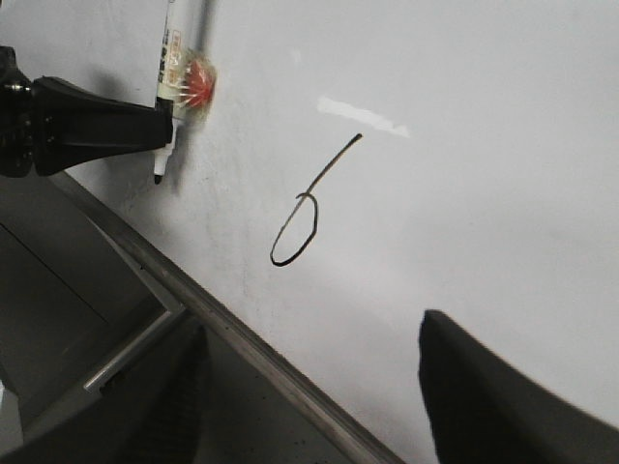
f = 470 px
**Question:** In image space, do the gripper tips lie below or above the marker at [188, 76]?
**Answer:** below

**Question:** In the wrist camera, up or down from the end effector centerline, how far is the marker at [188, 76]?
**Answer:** up 5.1 cm

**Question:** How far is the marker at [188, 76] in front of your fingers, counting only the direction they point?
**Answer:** about 21.6 cm

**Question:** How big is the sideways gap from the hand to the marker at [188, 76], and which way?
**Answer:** left 7.7 cm

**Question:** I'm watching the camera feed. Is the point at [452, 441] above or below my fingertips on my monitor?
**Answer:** below

